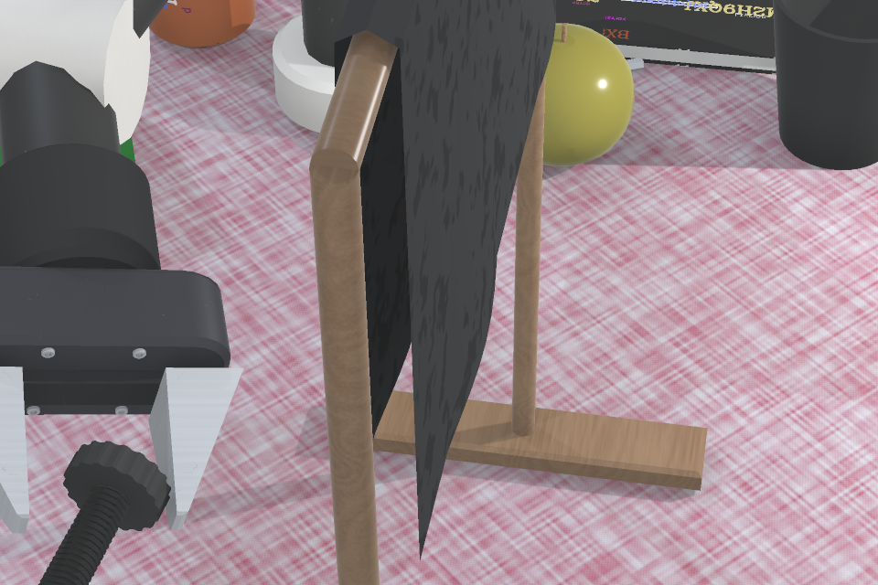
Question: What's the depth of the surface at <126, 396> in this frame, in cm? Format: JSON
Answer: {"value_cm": 79.4}

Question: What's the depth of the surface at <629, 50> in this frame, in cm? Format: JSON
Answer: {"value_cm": 112.9}

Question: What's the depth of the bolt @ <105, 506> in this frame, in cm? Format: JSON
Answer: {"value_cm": 75.3}

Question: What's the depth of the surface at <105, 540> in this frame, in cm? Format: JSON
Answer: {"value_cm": 74.9}

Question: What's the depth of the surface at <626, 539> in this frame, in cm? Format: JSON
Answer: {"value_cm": 89.0}

